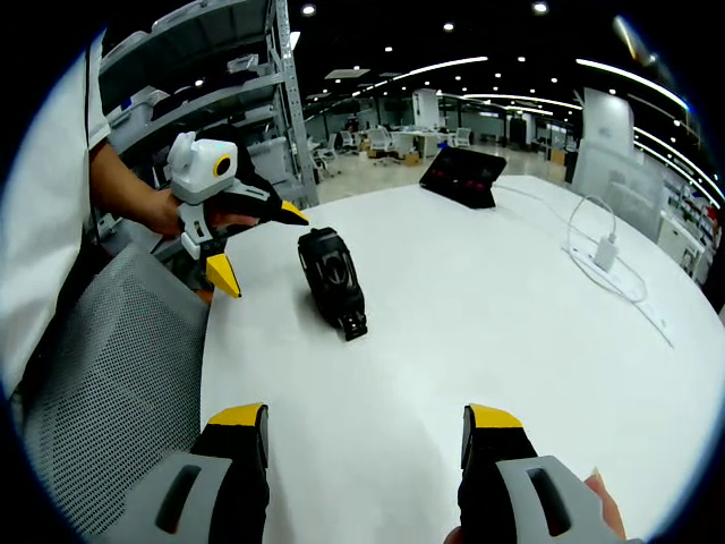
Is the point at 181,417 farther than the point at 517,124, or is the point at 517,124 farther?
the point at 517,124

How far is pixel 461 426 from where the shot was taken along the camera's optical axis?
0.150 metres

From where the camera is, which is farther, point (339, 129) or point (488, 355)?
point (339, 129)

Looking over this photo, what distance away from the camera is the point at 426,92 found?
3.969 m

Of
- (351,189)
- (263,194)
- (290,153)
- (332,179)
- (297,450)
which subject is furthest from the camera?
(332,179)

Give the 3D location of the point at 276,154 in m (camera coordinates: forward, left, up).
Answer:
(1.039, 0.460, 0.686)

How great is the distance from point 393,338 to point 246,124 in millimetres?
2356

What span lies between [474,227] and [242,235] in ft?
1.583

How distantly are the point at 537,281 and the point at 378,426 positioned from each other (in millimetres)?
259

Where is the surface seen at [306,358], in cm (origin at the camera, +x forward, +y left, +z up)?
(21.6, 5.7, -6.7)

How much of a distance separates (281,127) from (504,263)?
5.108ft

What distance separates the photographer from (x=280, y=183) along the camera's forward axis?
1.163 m

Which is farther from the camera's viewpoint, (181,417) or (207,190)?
(207,190)

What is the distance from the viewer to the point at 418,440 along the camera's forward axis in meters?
0.148

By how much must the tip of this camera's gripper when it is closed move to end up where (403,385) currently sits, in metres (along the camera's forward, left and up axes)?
(0.060, -0.027, -0.019)

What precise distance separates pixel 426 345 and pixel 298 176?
125.7cm

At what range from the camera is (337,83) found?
13.646 ft

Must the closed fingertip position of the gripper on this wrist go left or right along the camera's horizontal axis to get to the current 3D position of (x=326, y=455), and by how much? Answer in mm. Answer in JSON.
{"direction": "left", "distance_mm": 33}

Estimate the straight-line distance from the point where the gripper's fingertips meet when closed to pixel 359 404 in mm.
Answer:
61

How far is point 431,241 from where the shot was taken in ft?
1.139

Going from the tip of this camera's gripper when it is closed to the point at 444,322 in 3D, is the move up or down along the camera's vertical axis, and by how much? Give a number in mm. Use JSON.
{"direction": "up", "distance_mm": 27}

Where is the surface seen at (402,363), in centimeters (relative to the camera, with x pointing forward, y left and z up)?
(20.2, -3.2, -6.6)

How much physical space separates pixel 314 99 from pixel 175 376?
6.263 metres

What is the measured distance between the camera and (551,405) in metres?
0.141

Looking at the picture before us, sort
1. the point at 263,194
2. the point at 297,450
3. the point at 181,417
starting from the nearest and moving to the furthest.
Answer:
the point at 297,450
the point at 181,417
the point at 263,194

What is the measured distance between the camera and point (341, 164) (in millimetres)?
4111

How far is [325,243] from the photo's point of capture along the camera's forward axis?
0.768ft
